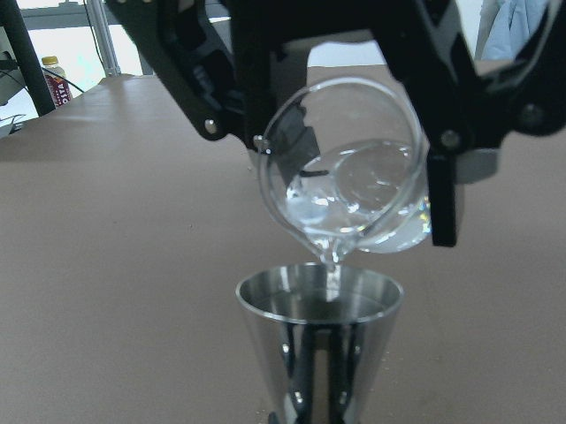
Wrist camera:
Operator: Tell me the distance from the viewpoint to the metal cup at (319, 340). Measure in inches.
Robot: ~4 inches
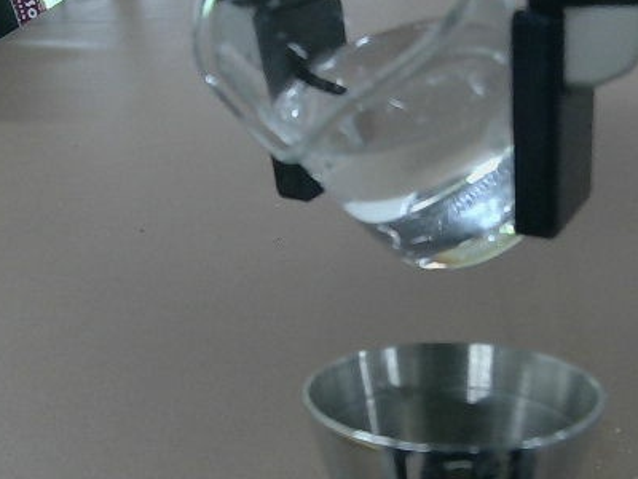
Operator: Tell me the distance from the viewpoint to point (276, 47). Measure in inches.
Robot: ~5 inches
